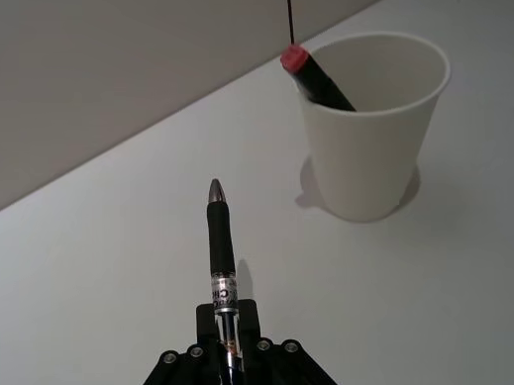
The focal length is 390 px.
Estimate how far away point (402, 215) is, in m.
0.30
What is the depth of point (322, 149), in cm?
26.7
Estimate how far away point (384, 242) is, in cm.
28.7
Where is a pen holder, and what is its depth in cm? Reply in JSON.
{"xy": [392, 74], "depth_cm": 26.6}
